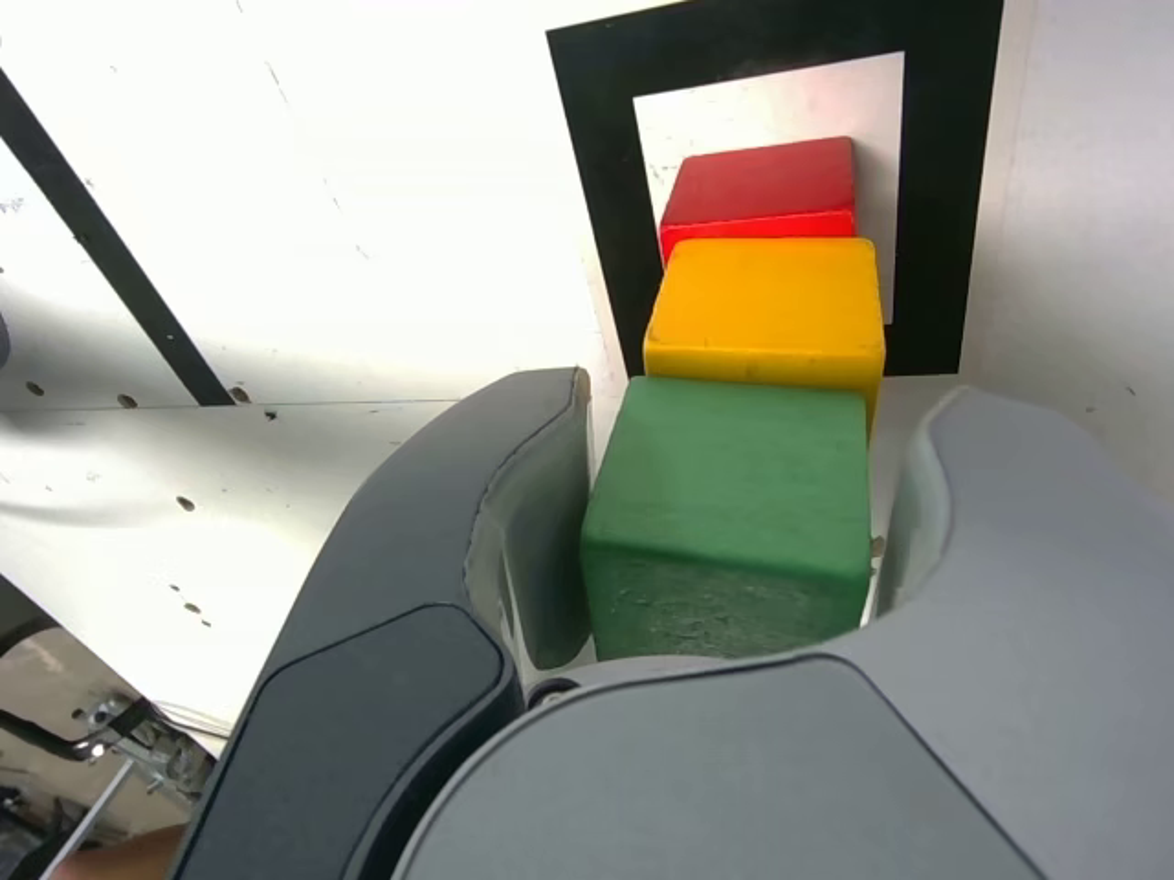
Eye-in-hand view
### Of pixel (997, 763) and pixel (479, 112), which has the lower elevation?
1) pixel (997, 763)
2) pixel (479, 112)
2

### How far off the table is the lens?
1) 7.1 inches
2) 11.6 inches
1

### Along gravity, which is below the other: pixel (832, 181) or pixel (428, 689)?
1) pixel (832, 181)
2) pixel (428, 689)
1

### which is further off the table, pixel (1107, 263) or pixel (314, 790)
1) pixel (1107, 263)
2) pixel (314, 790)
2

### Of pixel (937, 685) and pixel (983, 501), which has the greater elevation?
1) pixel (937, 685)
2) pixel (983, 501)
1

